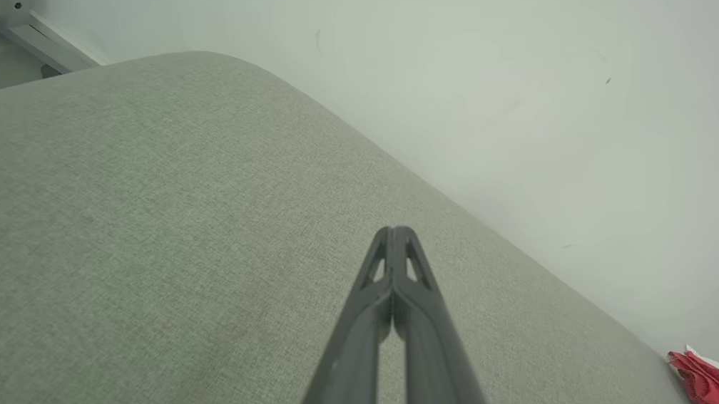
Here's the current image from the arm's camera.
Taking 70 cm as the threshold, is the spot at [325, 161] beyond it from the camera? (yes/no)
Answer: No.
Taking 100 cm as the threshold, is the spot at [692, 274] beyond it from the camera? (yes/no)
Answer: No.
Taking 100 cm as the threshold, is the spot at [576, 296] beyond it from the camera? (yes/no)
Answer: No.
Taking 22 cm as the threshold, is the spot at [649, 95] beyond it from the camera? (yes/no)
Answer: Yes.
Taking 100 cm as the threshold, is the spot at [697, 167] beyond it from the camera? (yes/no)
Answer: No.
